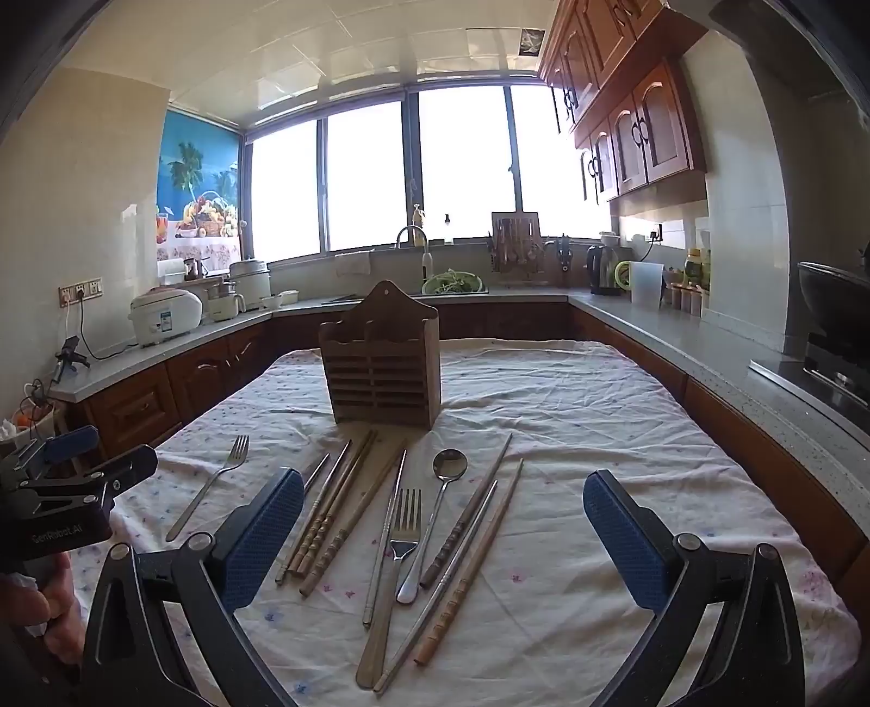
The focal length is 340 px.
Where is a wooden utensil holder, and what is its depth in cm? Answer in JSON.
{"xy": [381, 354], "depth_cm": 40.4}
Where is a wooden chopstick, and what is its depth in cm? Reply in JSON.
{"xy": [352, 521], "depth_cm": 26.2}
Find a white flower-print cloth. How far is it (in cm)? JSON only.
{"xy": [548, 622], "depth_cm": 15.8}
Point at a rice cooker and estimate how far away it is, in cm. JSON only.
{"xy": [164, 312], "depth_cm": 100.3}
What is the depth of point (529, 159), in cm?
178.7
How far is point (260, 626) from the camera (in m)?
0.150
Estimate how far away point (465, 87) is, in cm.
165.0
